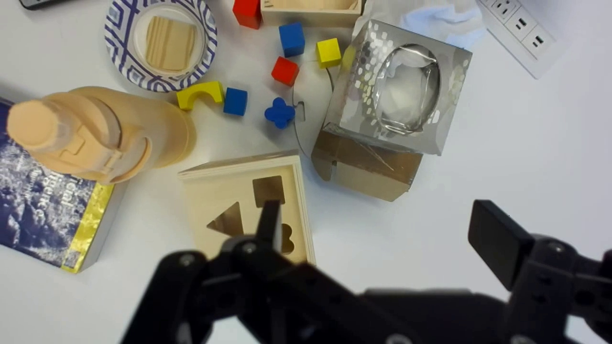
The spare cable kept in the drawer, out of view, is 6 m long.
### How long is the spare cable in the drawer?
6 m

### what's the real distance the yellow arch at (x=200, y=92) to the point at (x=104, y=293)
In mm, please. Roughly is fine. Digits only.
339

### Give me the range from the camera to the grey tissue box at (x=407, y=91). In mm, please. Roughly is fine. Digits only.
364

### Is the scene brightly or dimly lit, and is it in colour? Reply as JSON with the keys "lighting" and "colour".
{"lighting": "bright", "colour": true}

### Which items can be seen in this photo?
There are red, blue and yellow blocks, a wooden box with cut-out shapes, a tissue box, a patterned paper plate or bowl, a peach-coloured bottle, a blue and yellow box, and a white outlet strip.

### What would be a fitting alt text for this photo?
A gripper's black jaws hang over a white surface scattered with colourful blocks, boxes and a bottle.

